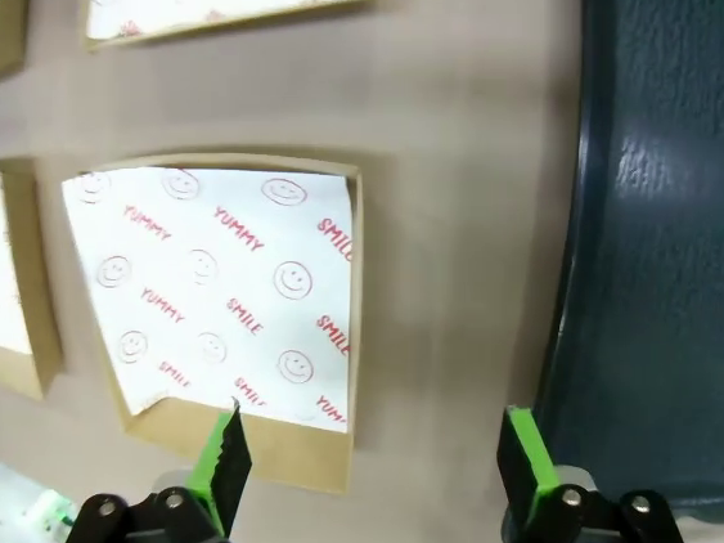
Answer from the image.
Pixel <57, 9> has a depth from the camera of 7.4 in.
Pixel <250, 506> lies at a distance from pixel <638, 22> of about 12.5 in.
In camera coordinates, pixel <544, 490> has a depth of 3.9 in.
